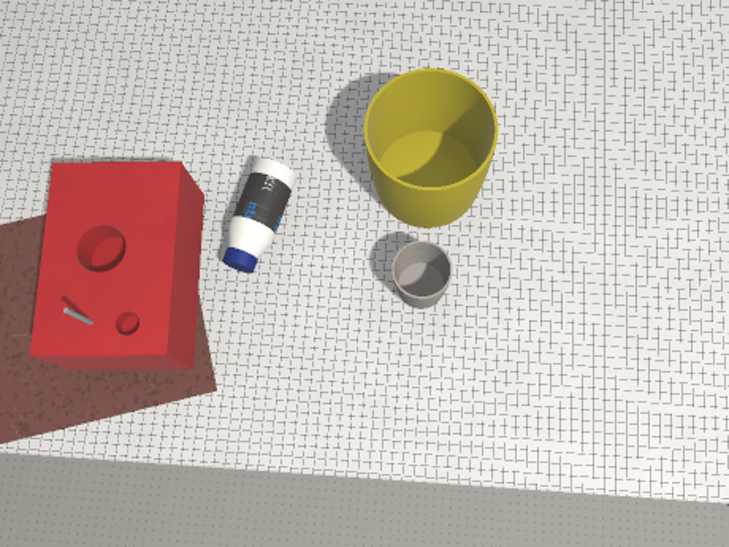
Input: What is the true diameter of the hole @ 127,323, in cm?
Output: 2.0 cm
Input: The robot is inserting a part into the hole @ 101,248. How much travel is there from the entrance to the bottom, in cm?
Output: 2.8 cm
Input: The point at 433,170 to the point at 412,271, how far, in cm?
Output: 10.6 cm
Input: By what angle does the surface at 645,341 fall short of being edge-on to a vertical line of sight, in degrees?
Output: 90°
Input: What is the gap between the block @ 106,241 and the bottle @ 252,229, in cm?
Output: 2.7 cm
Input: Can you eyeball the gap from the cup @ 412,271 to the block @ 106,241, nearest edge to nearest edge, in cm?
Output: 18.4 cm
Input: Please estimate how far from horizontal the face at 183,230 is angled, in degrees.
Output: 89°
